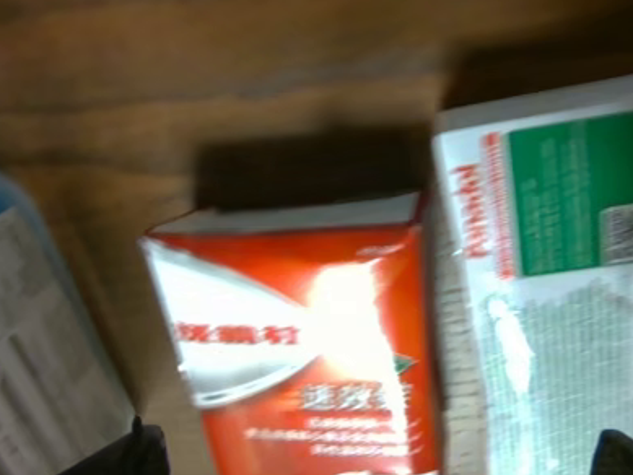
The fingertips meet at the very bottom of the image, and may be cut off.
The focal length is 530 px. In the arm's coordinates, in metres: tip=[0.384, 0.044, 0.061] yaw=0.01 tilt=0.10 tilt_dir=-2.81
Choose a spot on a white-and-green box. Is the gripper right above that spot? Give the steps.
White-and-green box: at (562, 160)
Spot straight below the gripper: (393, 345)
Gap right in the picture ≈ 0.034 m
Gap up in the picture ≈ 0.046 m
Picture right, in the arm's axes = (cos(yaw), sin(yaw)) = (cos(0.01), sin(0.01)) = (1.000, 0.010)
Picture up, in the arm's axes = (-sin(yaw), cos(yaw)) = (-0.010, 1.000)
Move = gap right × picture right + gap up × picture up = 0.034 × (1.000, 0.010) + 0.046 × (-0.010, 1.000) = (0.034, 0.046) m
New position = tip + move = (0.384, 0.044) + (0.034, 0.046) = (0.418, 0.090) m
Length of the move = √(0.034² + 0.046²) = 0.057 m
Lined up (within 0.02 m)? 0.057 ≥ 0.02, so no
